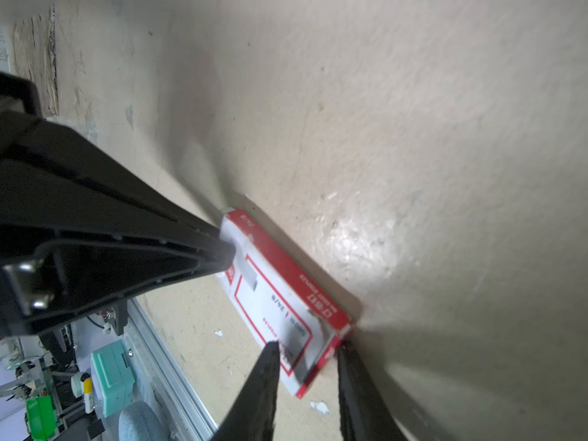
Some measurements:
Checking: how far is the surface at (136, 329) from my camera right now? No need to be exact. roughly 293 mm
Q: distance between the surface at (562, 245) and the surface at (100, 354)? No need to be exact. roughly 429 mm
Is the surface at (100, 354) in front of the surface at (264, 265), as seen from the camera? no
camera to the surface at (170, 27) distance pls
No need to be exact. roughly 139 mm
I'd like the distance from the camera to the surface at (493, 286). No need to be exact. roughly 61 mm
